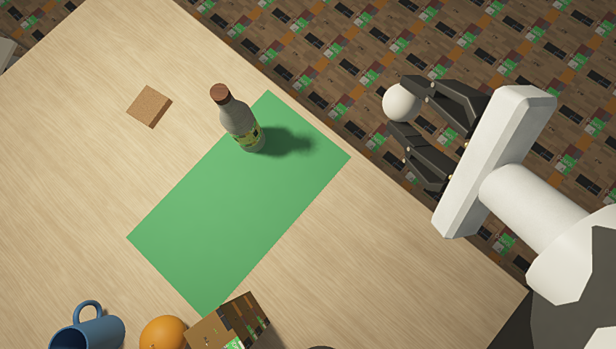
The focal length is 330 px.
lens-to-spot at column 570, row 288 distance - 0.19 meters
the spot at column 407, row 298 to the mug at column 94, row 331 straight line - 0.58 meters
the box at column 149, row 107 camera range - 0.75 meters
the bottle at column 237, row 119 z distance from camera - 0.58 meters
measured depth of the mug at column 94, row 331 - 0.59 meters
